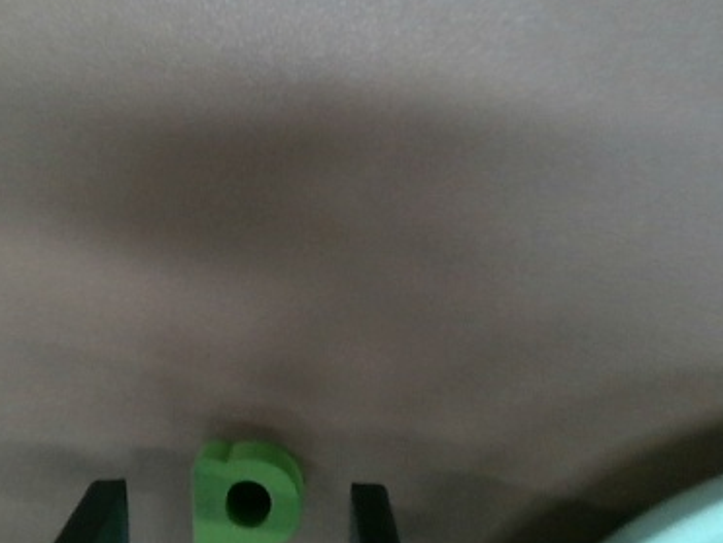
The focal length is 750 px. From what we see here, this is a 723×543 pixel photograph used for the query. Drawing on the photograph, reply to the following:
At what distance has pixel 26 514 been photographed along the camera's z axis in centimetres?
17.6

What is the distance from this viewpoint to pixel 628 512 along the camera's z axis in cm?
18.1

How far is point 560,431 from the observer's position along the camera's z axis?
0.17m

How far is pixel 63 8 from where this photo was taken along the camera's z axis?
0.473 feet

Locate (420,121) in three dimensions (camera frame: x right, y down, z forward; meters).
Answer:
(0.012, -0.031, 0.154)

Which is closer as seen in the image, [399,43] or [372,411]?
[399,43]

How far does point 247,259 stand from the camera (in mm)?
161

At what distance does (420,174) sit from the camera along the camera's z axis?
15.7 cm

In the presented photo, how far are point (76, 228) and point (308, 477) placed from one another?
77 mm

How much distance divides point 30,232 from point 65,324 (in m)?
0.02

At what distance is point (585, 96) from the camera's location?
0.507ft

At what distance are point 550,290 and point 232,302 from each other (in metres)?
0.07

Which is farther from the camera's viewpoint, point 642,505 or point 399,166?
point 642,505

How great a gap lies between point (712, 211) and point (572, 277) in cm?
3.1

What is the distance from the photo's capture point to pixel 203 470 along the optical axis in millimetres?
163

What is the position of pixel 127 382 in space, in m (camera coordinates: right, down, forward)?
(-0.053, 0.025, 0.167)

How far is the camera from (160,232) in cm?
15.8

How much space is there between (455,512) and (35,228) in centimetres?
11.5

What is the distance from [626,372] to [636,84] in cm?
6.2

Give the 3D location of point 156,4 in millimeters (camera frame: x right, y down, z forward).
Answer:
(-41, -53, 145)

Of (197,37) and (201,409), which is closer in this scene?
(197,37)
